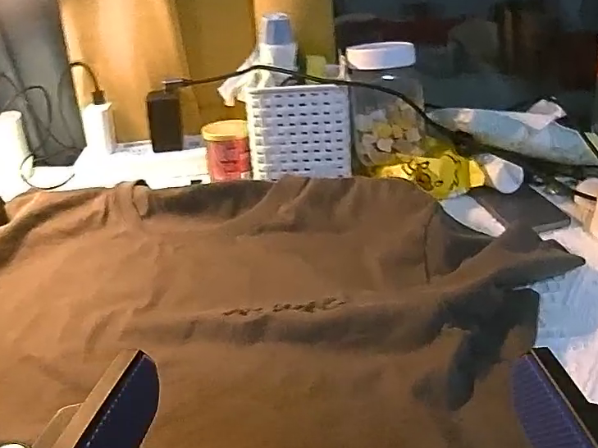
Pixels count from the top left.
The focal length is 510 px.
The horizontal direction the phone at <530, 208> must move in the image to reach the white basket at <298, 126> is left.
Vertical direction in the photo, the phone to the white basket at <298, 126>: up.
